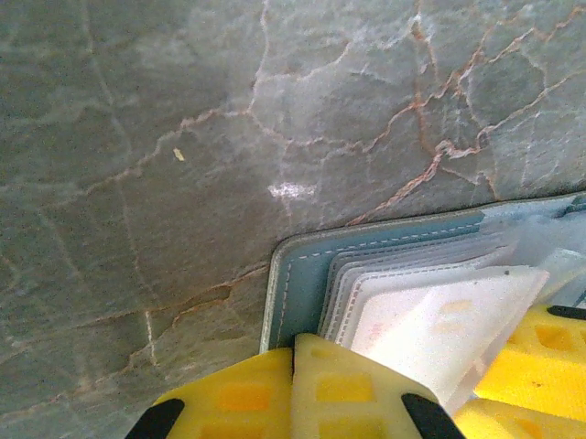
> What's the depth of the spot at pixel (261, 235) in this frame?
about 2.8 inches
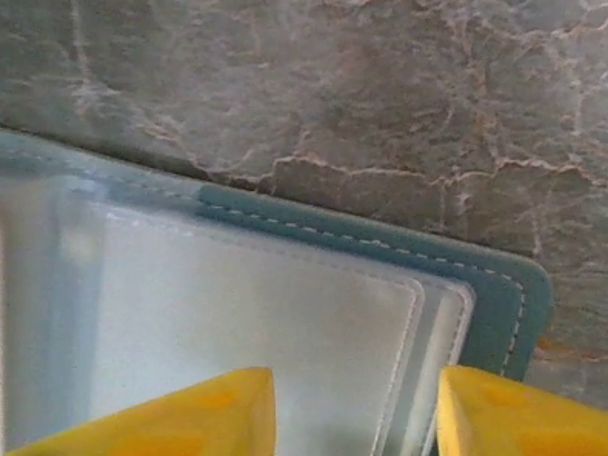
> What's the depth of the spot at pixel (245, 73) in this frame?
about 3.6 inches
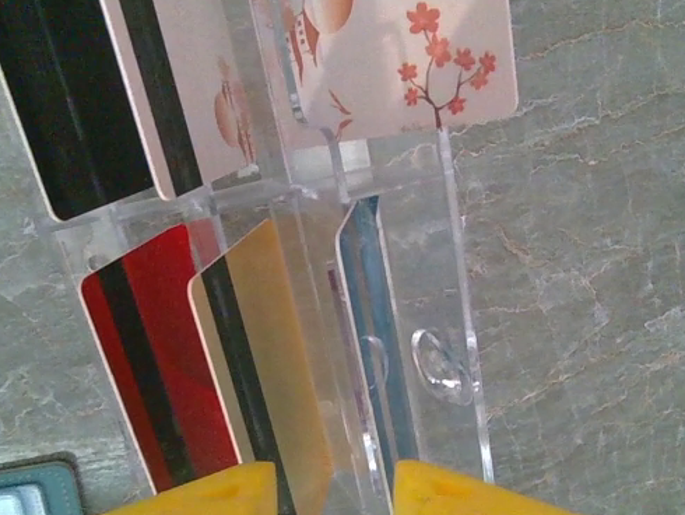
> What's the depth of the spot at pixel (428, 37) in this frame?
about 3.9 inches
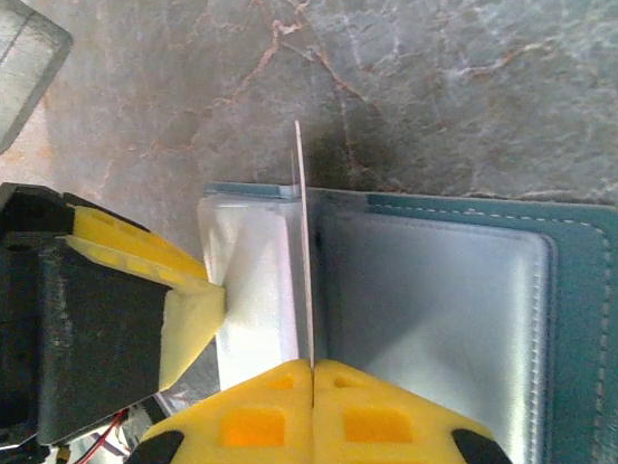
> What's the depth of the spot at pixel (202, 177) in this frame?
about 7.7 inches
